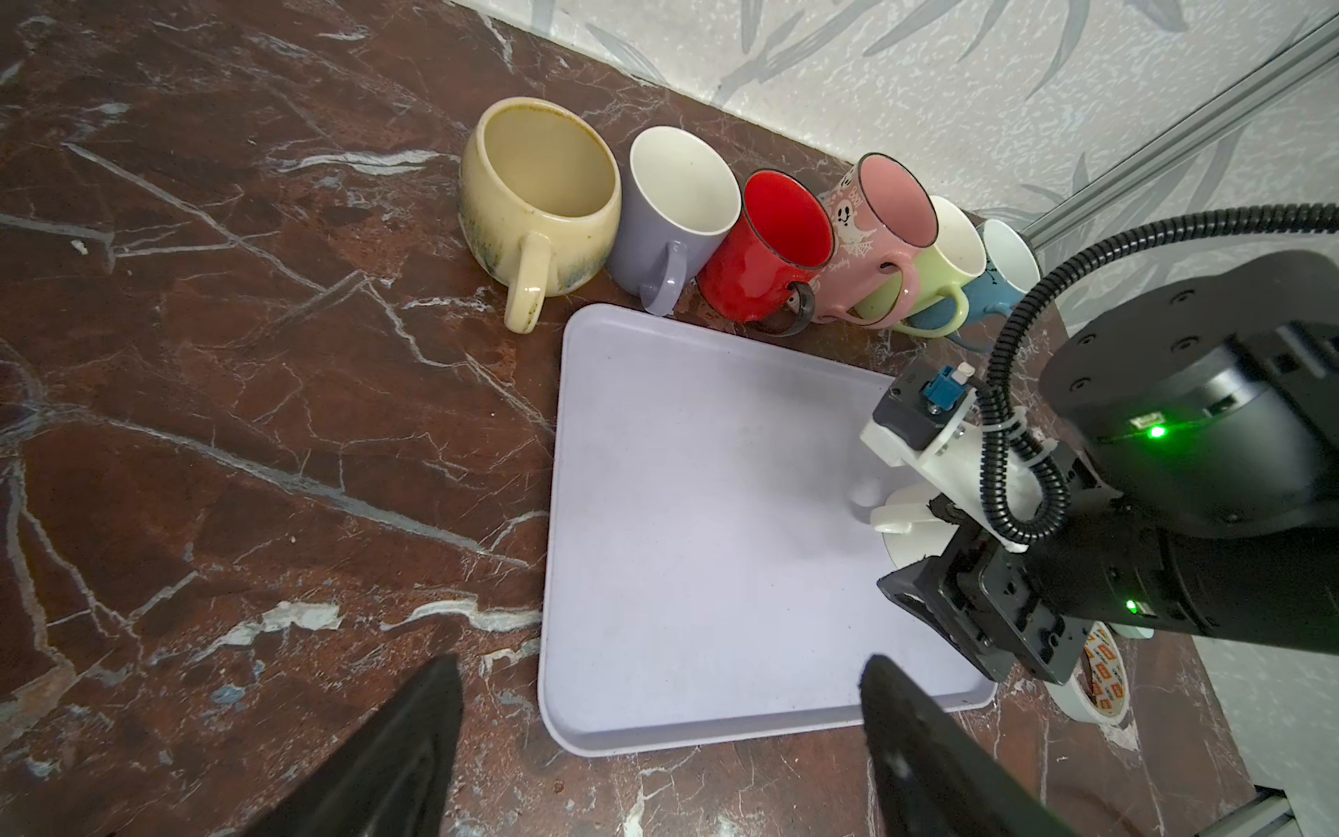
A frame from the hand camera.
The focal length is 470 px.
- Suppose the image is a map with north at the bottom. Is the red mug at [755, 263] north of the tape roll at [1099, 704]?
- no
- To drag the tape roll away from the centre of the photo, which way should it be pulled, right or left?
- right
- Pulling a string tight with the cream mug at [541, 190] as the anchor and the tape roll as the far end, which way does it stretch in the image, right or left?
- right
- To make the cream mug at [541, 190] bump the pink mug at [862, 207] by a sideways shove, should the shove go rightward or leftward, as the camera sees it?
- rightward
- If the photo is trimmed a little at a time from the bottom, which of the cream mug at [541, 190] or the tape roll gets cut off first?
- the tape roll
